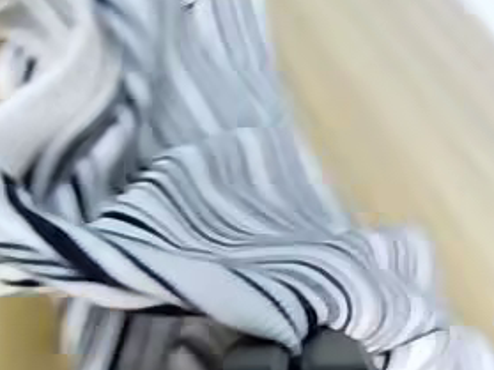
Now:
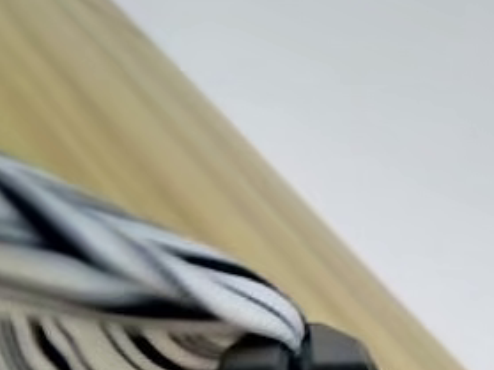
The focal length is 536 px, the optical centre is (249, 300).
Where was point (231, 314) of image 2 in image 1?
moved
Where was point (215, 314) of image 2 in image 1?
moved
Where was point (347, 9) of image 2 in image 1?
out of view
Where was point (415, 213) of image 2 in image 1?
out of view
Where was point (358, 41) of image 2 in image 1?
out of view
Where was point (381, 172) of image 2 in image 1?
out of view
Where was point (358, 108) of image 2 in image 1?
out of view
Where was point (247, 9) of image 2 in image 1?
out of view
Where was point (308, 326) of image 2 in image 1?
on the gripper
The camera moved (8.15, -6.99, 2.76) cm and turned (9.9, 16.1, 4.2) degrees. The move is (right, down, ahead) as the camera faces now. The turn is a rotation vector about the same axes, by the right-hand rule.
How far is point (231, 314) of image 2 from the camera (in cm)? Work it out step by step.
Match in image 1: it moved, so can't triangulate
Depth: about 8.4 cm
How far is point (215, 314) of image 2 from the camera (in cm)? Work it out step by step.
Match in image 1: it moved, so can't triangulate
Depth: about 8.4 cm
